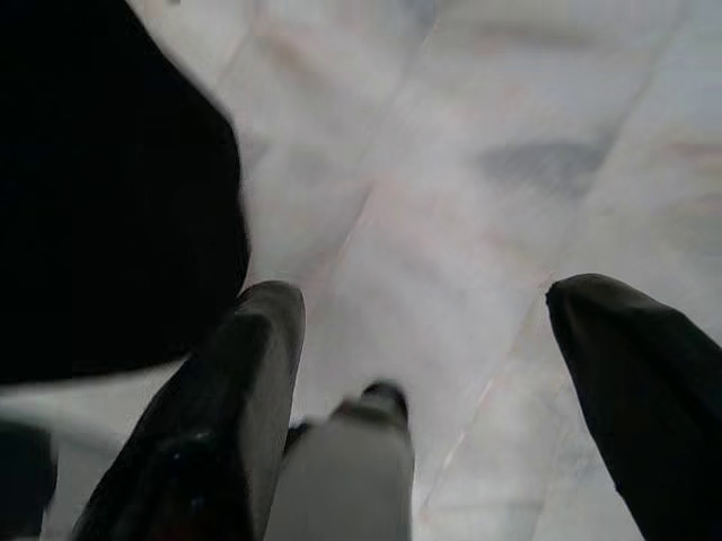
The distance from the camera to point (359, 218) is 68.2 centimeters.
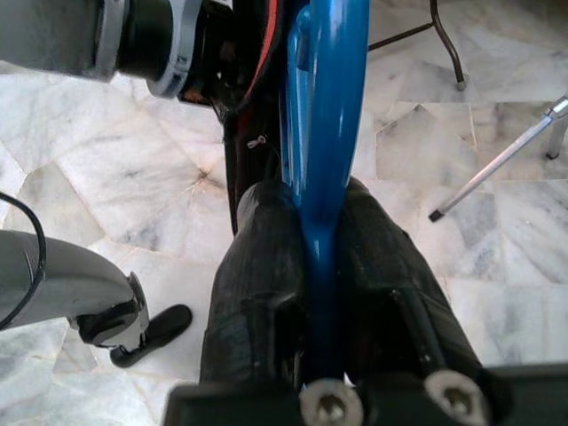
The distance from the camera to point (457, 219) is 101.0 centimeters.
